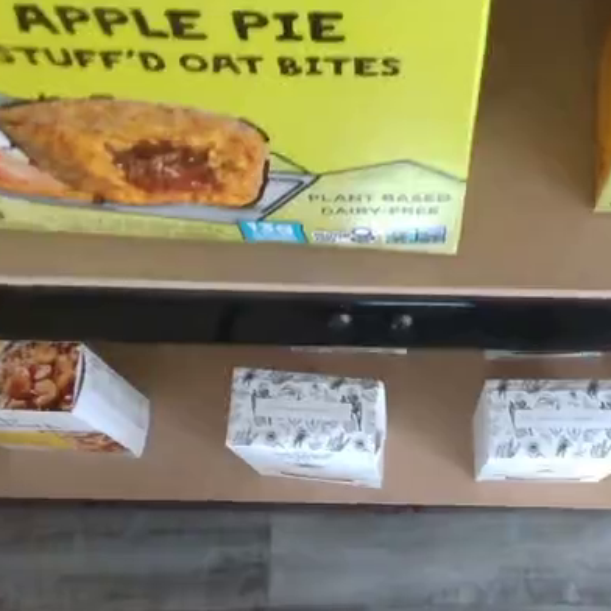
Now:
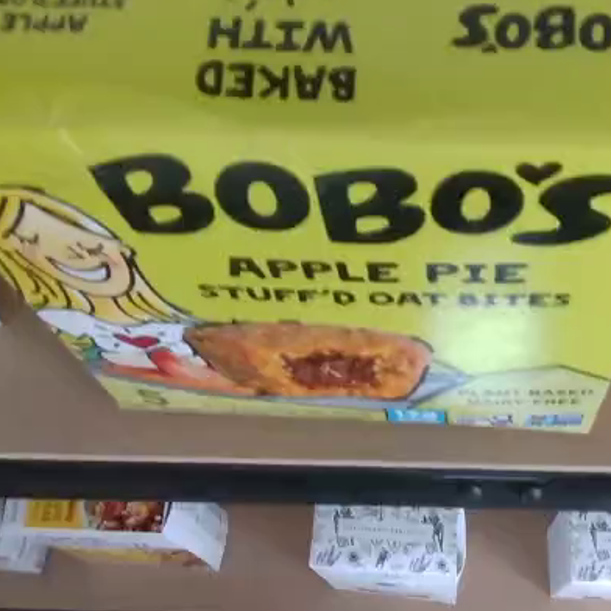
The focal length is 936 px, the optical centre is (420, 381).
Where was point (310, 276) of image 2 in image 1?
[108, 31]
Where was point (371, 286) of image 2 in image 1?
[178, 44]
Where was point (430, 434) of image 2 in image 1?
[293, 256]
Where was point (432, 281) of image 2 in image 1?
[243, 38]
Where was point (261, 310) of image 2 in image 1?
[68, 82]
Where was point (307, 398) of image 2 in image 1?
[149, 206]
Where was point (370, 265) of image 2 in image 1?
[170, 14]
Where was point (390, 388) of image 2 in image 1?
[234, 192]
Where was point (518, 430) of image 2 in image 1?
[383, 251]
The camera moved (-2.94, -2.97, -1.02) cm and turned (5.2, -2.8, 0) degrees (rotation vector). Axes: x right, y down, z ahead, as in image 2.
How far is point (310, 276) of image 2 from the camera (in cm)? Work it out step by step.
In image 1: (108, 31)
Lens distortion: small
With the camera's turn undone = (108, 31) rotated by (-5.2, 2.8, 0) degrees = (166, 129)
Parallax in y = 129 − 276 = -147 px
Pixels from centre = 129 − 381 = -252 px
Depth = (focal length × move down − pixels from centre × move ahead) ÷ parallax = (936 × (-2.97) − (-252) × (-1.02)) ÷ (-147) = (-2779.92 − 257.04) ÷ (-147) = -3036.96 ÷ (-147) = 20.7 cm
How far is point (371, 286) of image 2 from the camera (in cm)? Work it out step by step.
In image 1: (178, 44)
Lens distortion: small
With the camera's turn undone = (178, 44) rotated by (-5.2, 2.8, 0) degrees = (232, 140)
Parallax in y = 140 − 286 = -146 px
Pixels from centre = 140 − 381 = -241 px
Depth = (focal length × move down − pixels from centre × move ahead) ÷ parallax = (936 × (-2.97) − (-241) × (-1.02)) ÷ (-146) = (-2779.92 − 245.82) ÷ (-146) = -3025.74 ÷ (-146) = 20.7 cm
